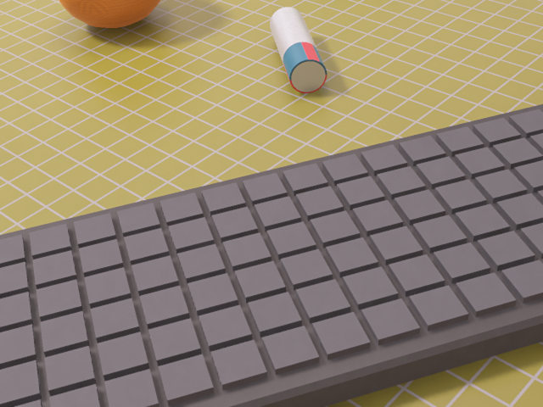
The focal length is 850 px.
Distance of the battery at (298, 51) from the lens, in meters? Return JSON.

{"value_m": 0.466}

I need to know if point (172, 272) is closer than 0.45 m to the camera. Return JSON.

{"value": true}

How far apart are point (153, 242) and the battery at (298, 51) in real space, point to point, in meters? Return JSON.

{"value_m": 0.166}

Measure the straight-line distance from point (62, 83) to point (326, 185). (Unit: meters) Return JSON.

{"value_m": 0.205}

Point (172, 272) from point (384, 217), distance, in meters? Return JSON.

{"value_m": 0.090}

